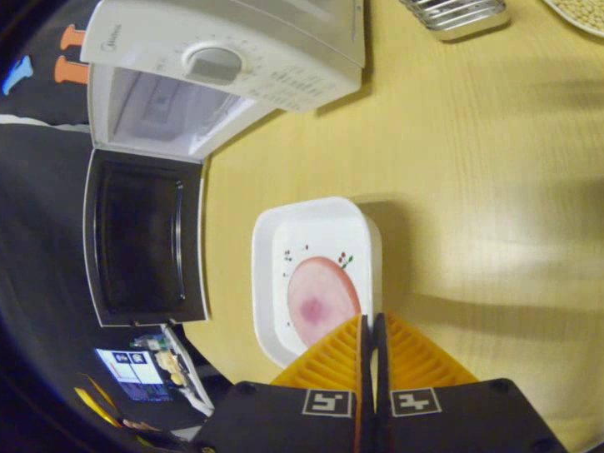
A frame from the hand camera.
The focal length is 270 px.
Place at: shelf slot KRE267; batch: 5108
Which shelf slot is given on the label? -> The label gives shelf slot KRE267.
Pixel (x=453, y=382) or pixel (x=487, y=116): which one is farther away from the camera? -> Checking pixel (x=453, y=382) against pixel (x=487, y=116), the farther from the camera turns out to be pixel (x=487, y=116).
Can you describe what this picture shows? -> A gripper with ridged orange fingers is over a white dish holding a round pink item, on a light wood-look table beside a white microwave with its door open.
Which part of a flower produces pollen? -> The anther, part of the stamen
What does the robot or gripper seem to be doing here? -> It seems to be handling a white dish with a round pink item in it, near an open microwave.
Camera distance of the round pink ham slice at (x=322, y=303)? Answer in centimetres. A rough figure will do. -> From the lens, the round pink ham slice at (x=322, y=303) is about 18cm away.
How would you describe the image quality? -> Slightly blurry and grainy, with wide-angle distortion
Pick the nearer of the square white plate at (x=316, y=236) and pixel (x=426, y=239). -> Between the square white plate at (x=316, y=236) and pixel (x=426, y=239), the one more in the foreground is pixel (x=426, y=239).
